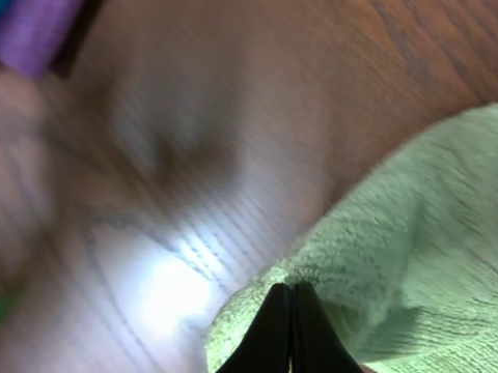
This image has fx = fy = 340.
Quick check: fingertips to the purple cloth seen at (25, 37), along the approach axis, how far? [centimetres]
Approx. 15.1 centimetres.
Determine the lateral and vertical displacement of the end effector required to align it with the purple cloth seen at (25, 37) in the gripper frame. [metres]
0.163 metres left, then 0.069 metres up.
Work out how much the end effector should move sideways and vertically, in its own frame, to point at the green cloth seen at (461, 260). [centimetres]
9.9 centimetres right, then 4.9 centimetres down.
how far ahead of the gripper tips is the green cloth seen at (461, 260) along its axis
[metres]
Approx. 0.087 metres.
